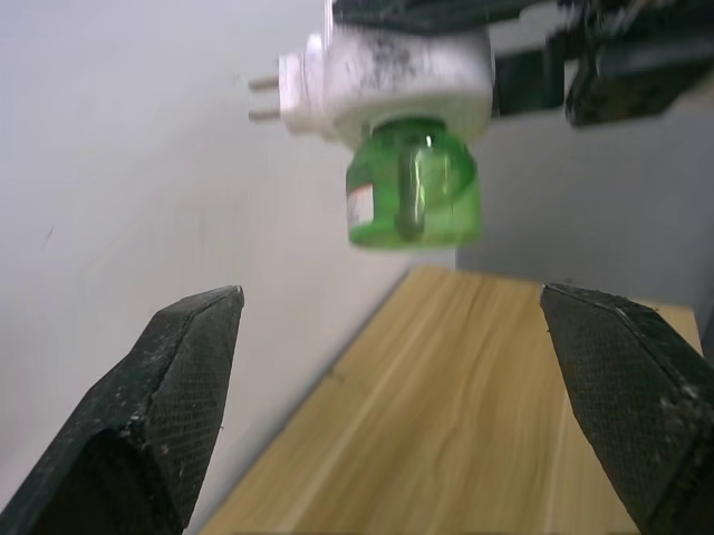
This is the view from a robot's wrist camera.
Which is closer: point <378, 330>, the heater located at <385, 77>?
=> The heater located at <385, 77>
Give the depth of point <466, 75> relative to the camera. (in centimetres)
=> Roughly 10 centimetres
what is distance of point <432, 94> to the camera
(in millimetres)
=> Roughly 101 millimetres
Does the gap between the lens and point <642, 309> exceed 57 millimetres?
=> Yes
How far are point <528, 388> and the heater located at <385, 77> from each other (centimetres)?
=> Roughly 32 centimetres
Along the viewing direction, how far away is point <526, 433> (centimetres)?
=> Roughly 31 centimetres
